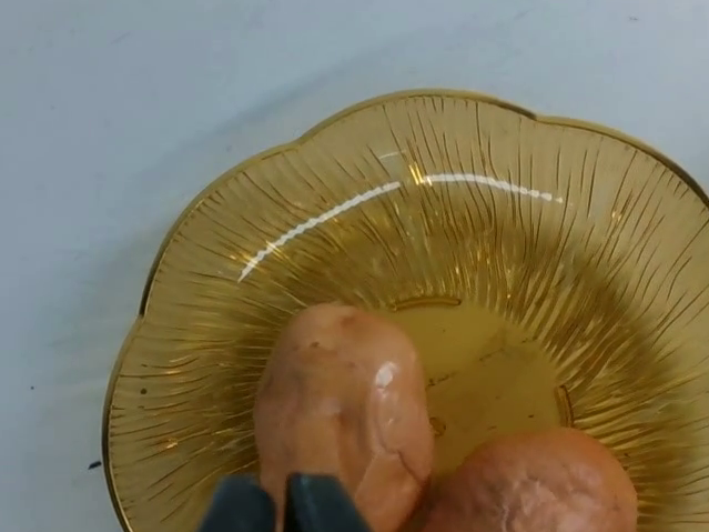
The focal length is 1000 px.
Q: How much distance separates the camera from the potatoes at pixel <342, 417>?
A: ~33.8 centimetres
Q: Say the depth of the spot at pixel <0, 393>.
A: ~42.0 centimetres
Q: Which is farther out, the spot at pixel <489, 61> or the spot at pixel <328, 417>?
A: the spot at pixel <489, 61>
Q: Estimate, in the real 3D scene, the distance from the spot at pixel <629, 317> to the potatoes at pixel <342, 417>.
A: ~12.3 centimetres
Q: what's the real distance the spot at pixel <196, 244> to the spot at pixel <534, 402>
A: ~14.3 centimetres
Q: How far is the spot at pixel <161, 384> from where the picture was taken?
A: ~38.2 centimetres
